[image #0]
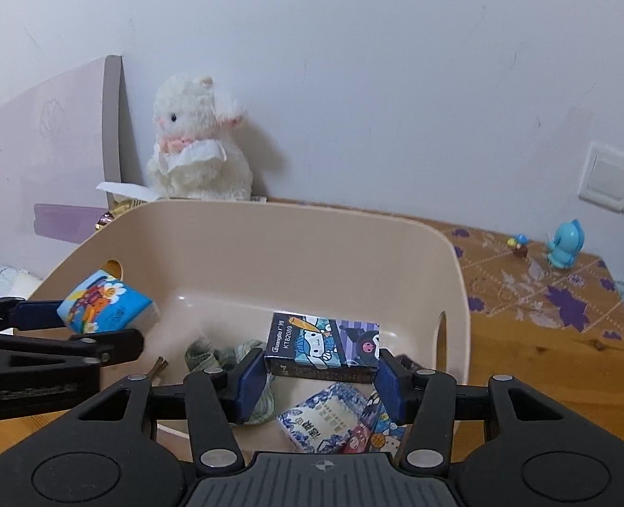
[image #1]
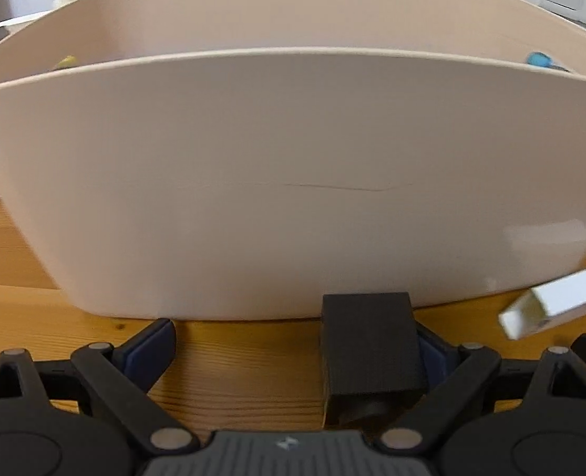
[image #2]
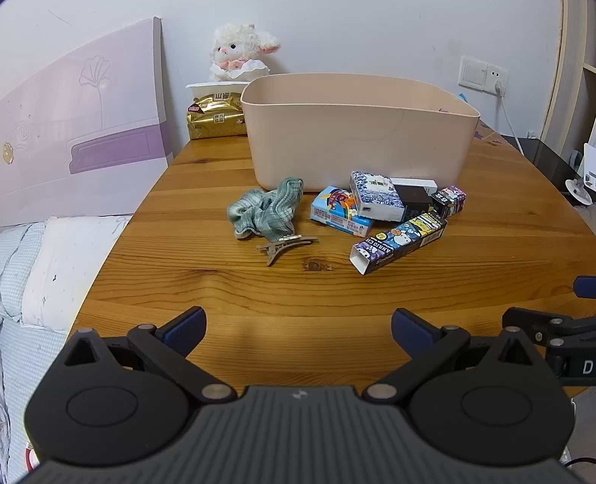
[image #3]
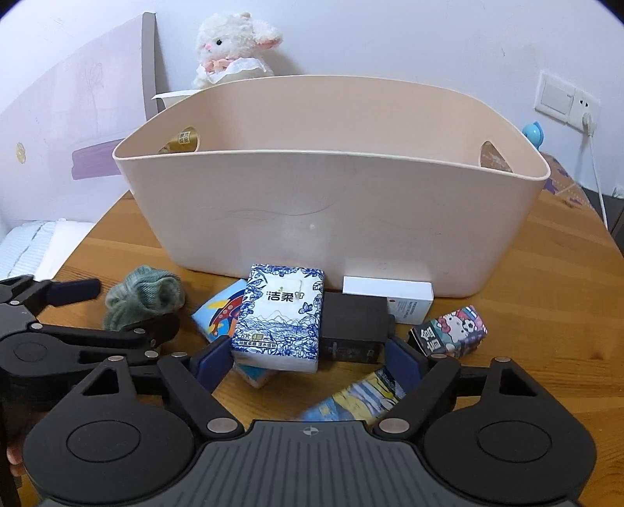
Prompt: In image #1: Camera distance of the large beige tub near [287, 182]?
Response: ~10.1 cm

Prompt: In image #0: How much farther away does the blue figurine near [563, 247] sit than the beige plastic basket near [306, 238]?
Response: ~8.8 cm

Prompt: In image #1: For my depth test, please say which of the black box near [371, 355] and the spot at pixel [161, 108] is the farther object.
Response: the black box near [371, 355]

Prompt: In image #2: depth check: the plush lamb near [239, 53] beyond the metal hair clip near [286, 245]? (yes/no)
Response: yes

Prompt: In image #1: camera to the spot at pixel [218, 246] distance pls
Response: ~12.0 cm

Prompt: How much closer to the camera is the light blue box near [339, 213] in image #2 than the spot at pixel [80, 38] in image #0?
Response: 22.4 cm

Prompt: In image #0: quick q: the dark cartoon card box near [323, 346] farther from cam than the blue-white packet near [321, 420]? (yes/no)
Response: no

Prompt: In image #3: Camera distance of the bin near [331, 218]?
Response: ~16.1 cm

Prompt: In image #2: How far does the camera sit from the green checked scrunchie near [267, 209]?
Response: ~26.8 cm

